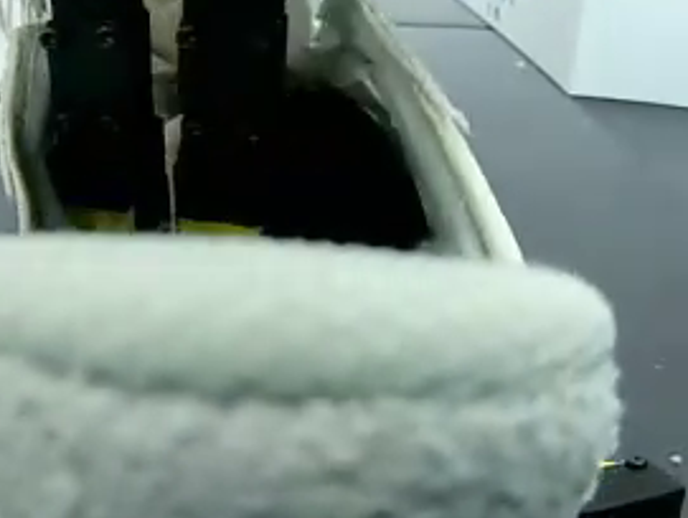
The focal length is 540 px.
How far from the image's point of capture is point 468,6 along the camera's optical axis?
22.37 inches

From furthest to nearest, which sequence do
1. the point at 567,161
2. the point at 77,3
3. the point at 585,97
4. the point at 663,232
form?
the point at 585,97 > the point at 567,161 > the point at 663,232 > the point at 77,3

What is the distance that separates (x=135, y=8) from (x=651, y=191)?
0.26m

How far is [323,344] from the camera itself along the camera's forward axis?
0.139 feet

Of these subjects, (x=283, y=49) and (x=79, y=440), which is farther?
(x=283, y=49)

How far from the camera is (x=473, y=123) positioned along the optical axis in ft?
1.00

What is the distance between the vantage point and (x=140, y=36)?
98mm

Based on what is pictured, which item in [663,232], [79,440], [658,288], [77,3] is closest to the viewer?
[79,440]

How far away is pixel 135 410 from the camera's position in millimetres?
39

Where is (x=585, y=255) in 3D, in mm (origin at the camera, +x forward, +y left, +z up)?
(208, -101, 1)

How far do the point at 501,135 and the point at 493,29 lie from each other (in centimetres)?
25.9

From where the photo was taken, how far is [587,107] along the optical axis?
0.34m

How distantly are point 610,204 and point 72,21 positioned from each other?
0.24 m

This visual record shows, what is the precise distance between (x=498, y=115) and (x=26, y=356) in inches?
12.54

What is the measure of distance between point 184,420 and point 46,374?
0.041ft

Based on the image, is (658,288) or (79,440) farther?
(658,288)

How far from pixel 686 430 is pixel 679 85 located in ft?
1.02

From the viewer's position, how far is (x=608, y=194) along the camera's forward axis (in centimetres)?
24.6

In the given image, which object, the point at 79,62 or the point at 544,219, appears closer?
the point at 79,62

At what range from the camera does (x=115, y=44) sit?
97 mm

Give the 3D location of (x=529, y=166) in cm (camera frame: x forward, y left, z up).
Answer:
(26.6, -9.7, 4.7)

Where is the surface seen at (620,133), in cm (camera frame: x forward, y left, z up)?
(30.4, -17.8, 7.8)

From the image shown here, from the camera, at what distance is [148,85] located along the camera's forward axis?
105mm
